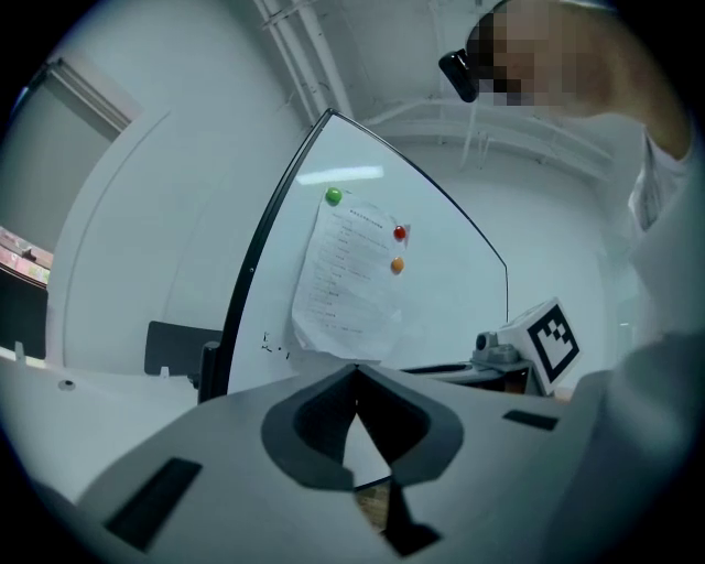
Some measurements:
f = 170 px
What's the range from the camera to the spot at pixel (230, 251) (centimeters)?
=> 79 cm
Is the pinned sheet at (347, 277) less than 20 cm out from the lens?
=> nope
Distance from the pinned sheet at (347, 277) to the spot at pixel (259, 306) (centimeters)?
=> 14 cm
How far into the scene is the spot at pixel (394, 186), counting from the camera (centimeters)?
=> 38 cm
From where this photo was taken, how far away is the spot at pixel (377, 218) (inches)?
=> 13 in
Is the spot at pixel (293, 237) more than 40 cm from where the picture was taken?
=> nope
